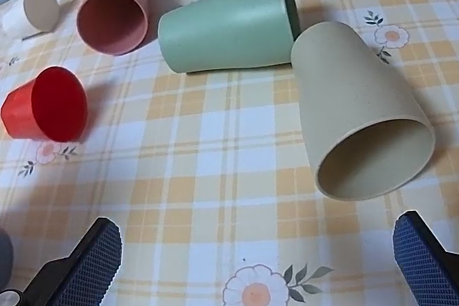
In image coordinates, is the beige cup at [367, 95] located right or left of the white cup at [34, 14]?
right

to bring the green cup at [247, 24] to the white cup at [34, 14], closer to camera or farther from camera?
farther

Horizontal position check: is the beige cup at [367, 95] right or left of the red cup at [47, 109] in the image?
right

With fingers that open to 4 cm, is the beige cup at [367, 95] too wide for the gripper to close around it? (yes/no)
yes

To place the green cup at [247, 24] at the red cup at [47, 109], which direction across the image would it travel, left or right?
left

